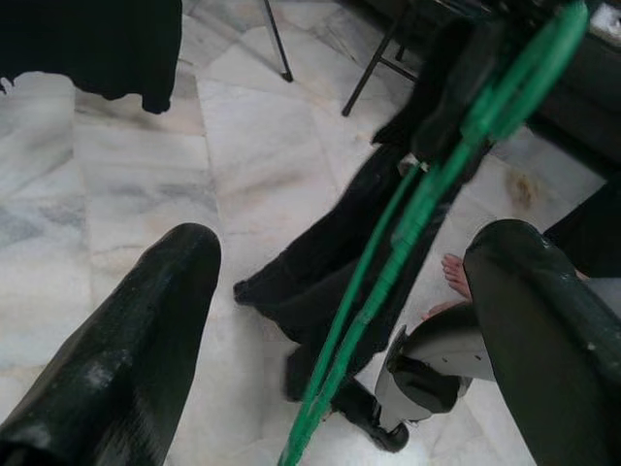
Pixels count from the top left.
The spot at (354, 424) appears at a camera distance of 28.9 inches.
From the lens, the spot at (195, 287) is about 3.3 inches away.
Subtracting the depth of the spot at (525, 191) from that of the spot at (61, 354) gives -47.2 inches.
